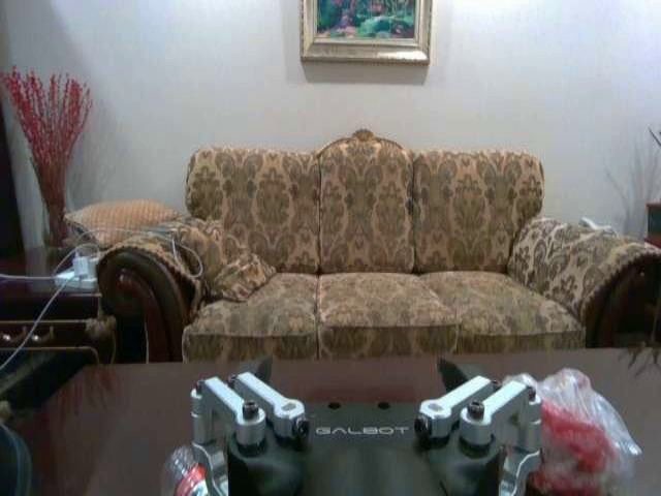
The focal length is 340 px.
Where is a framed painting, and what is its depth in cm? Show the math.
Pixel: (341, 30)
Opposite edges: (301, 32), (430, 32)
Size in the image = 430 - 301 = 129 px
Real size ~ 79.3 cm
Distance = focal length * real size / size in the image = 340 * 79.3 / 129 = 209.0 cm
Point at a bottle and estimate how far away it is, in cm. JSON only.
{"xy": [182, 477], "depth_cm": 51.6}
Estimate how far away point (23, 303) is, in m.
1.38
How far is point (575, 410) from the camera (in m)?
0.55
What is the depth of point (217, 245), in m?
1.54
